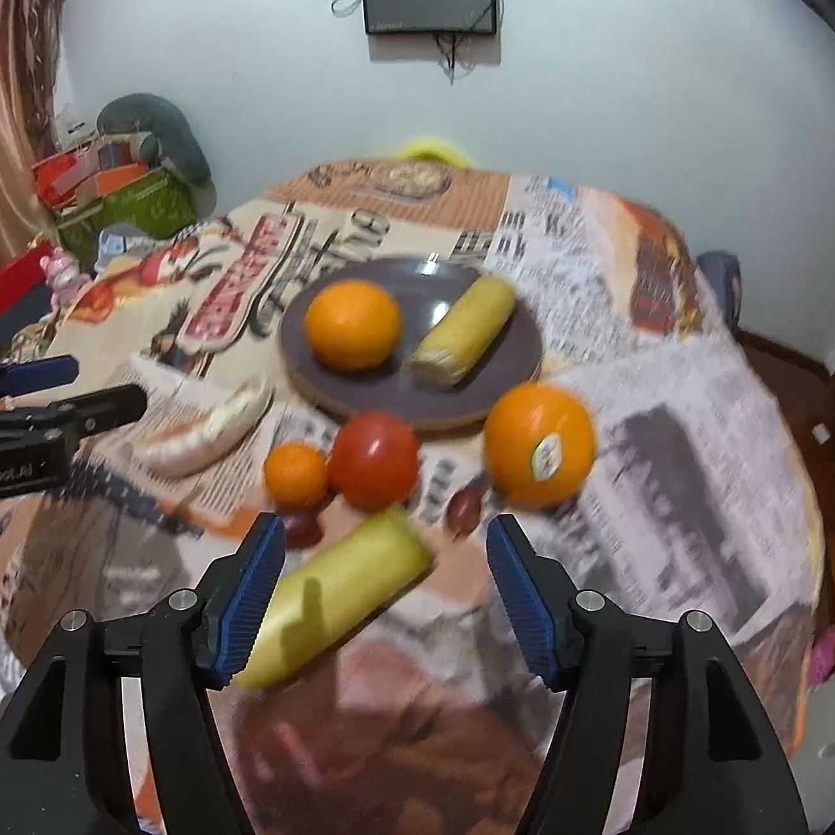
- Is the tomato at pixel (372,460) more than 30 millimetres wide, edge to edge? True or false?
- true
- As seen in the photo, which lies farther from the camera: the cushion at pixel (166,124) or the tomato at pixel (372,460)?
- the cushion
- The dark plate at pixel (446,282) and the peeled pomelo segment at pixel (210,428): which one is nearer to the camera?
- the peeled pomelo segment
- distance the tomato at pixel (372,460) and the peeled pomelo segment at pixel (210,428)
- 0.104 metres
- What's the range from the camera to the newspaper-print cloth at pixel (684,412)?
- 0.239 metres
